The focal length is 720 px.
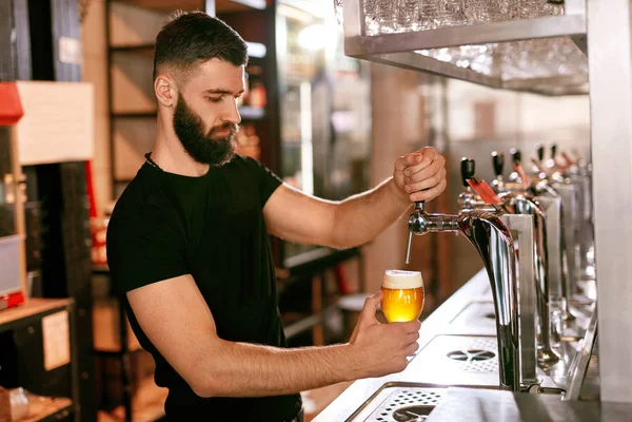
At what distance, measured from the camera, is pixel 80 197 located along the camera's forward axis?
325 cm

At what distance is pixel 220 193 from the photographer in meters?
1.94

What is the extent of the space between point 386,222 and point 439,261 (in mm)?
4898

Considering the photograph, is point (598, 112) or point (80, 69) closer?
point (598, 112)

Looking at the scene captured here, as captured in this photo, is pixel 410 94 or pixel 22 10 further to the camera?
pixel 410 94

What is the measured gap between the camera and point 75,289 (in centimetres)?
321

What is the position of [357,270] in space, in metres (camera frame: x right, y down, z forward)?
(0.39, 0.56, 6.79)

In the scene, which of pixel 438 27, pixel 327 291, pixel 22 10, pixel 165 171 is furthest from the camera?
pixel 327 291

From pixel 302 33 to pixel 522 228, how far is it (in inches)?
154

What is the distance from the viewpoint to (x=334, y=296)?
20.4 ft

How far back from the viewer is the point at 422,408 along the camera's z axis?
4.89 feet

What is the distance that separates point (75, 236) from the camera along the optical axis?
3.23 metres

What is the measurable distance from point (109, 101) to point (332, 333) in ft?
8.19

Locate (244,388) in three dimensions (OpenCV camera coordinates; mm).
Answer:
(-150, 375, 1524)

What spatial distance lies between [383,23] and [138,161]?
3582mm

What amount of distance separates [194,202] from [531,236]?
0.84 m

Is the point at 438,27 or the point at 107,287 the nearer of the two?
the point at 438,27

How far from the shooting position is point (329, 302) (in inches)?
237

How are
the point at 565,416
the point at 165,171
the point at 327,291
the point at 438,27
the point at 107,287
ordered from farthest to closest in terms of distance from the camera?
the point at 327,291 → the point at 107,287 → the point at 165,171 → the point at 438,27 → the point at 565,416

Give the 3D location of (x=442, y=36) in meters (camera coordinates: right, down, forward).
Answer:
(0.23, -0.32, 1.33)

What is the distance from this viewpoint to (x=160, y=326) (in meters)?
1.55

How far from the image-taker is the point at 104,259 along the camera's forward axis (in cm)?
388

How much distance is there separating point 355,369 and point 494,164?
2.92 ft
